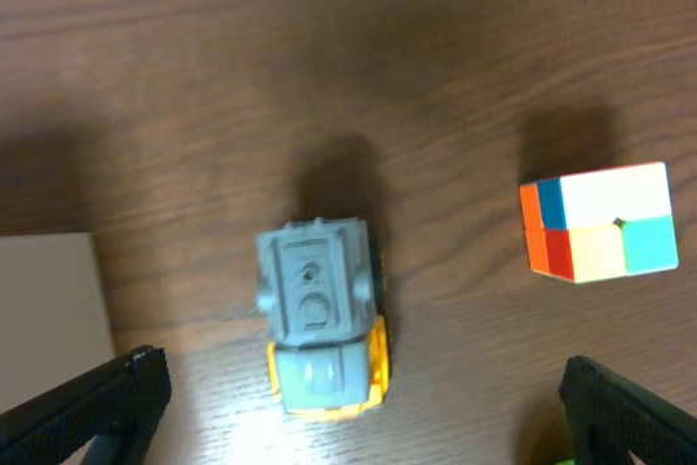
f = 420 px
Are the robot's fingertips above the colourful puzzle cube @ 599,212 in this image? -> No.
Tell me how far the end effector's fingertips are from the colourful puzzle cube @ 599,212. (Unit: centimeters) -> The gap is 15.0 centimeters.
